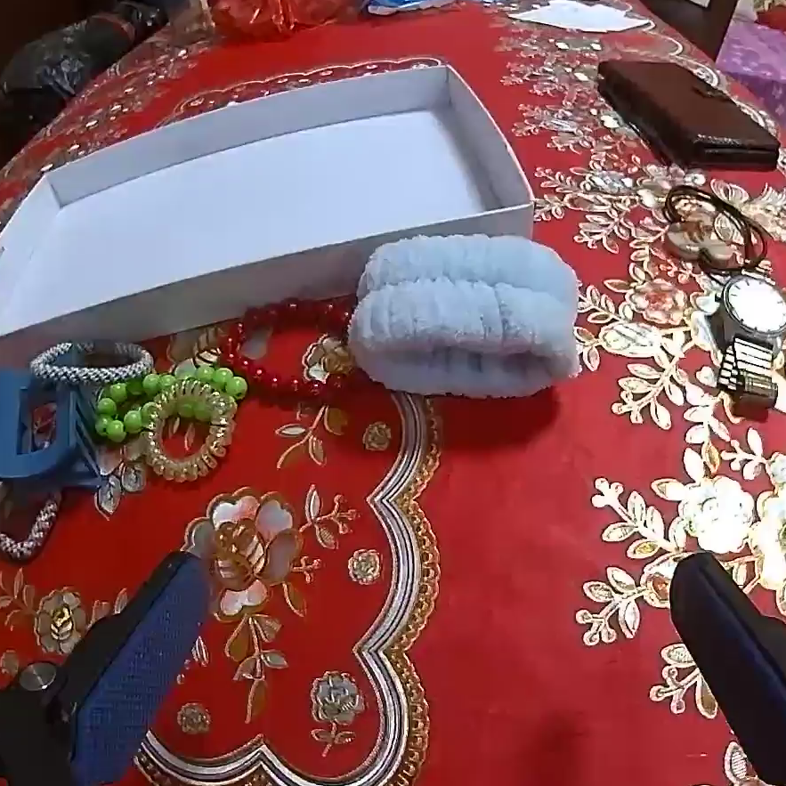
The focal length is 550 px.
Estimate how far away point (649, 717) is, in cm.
13.3
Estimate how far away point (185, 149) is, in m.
0.36
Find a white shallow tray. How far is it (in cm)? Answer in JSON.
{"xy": [206, 217], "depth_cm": 30.8}
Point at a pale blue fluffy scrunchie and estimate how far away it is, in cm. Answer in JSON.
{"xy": [453, 313], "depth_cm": 17.4}
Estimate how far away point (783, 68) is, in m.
1.32
